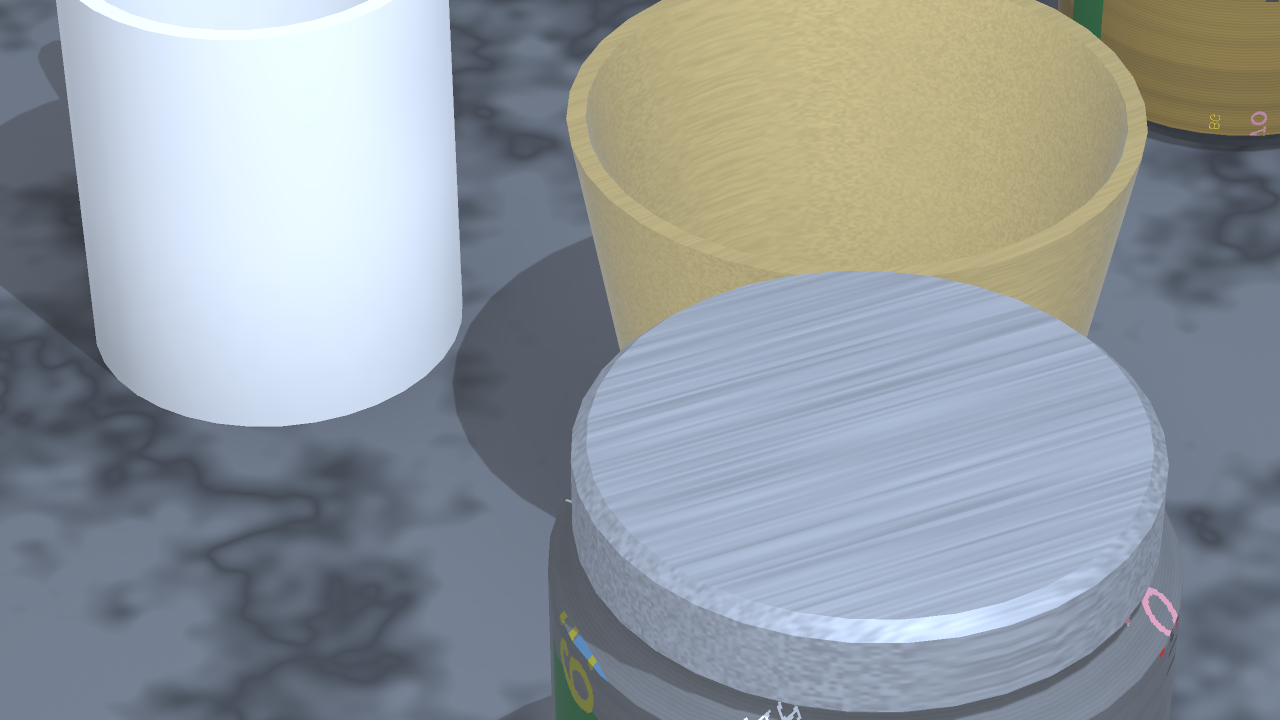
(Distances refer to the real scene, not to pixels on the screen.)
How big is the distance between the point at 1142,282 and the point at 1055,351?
0.630ft

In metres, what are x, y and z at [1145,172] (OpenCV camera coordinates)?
(0.095, -0.035, 0.703)

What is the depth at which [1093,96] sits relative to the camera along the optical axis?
59.5 cm

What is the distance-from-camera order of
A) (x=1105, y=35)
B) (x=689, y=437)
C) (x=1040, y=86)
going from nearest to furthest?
1. (x=689, y=437)
2. (x=1040, y=86)
3. (x=1105, y=35)

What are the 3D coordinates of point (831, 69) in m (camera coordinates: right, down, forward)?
(0.032, -0.049, 0.622)

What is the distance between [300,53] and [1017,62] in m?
0.12

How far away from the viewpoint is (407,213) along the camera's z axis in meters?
0.63

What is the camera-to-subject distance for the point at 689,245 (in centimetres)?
55.2

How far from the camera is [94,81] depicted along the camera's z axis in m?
0.61

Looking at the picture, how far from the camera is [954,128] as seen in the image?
0.62 m

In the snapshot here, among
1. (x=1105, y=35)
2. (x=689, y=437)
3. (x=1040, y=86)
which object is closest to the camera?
(x=689, y=437)

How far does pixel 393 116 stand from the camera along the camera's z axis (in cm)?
61.7

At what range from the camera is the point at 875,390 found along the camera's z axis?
0.48 meters

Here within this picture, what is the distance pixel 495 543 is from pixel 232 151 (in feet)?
0.26

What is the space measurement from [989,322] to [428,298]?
6.89 inches

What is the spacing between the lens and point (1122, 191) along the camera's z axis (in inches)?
22.16

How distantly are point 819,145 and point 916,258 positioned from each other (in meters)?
0.03

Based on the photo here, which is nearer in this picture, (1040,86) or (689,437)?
(689,437)

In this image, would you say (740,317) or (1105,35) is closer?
(740,317)

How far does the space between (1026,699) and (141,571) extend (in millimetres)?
202

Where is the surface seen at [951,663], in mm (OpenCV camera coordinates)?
(37, 36, 446)

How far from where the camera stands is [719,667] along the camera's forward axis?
1.486 feet

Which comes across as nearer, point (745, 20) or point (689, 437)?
point (689, 437)
